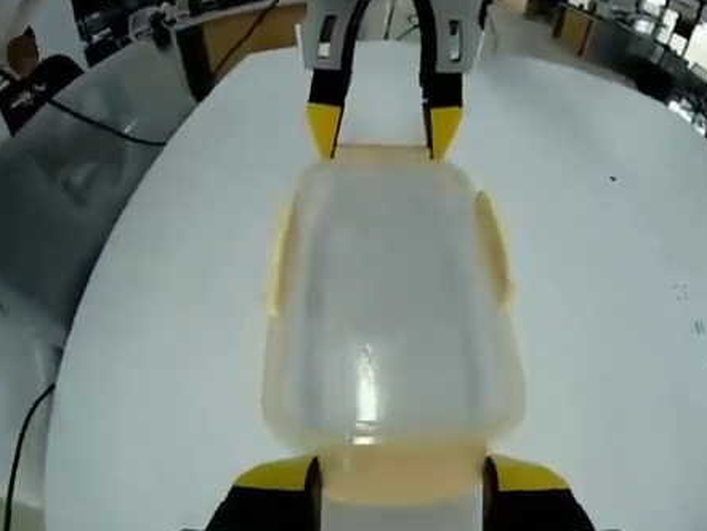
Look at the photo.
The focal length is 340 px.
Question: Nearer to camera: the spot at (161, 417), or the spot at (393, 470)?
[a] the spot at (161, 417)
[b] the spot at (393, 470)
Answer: [b] the spot at (393, 470)

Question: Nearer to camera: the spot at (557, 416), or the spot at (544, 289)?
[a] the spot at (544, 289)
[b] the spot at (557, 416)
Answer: [b] the spot at (557, 416)

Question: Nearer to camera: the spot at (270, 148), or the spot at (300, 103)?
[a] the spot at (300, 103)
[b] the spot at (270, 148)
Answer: [b] the spot at (270, 148)

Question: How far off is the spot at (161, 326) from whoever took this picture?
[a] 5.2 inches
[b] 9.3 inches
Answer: [b] 9.3 inches

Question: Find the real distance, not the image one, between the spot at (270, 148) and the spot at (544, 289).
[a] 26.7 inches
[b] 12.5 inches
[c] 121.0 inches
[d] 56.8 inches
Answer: [b] 12.5 inches

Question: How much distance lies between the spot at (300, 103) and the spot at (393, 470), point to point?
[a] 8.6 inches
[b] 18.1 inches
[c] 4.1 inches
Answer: [b] 18.1 inches

